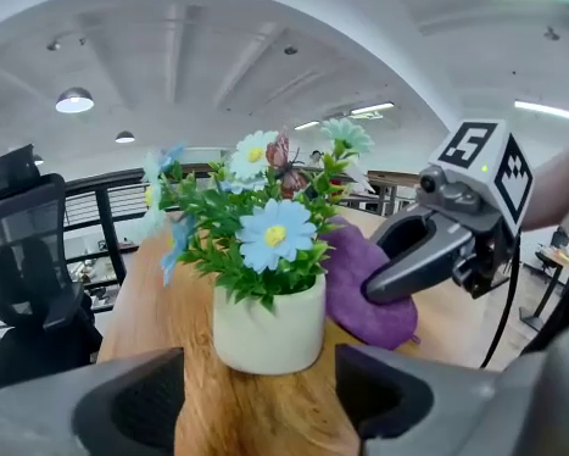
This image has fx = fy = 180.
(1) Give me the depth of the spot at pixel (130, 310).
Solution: 6.8 in
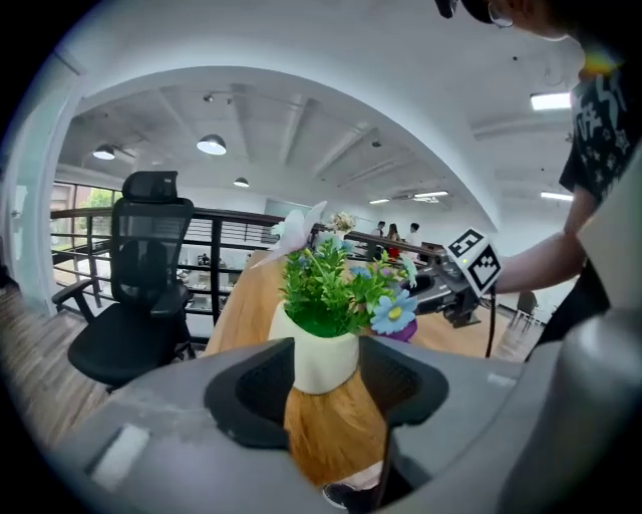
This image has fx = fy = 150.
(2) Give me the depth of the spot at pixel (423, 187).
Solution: 176.2 in
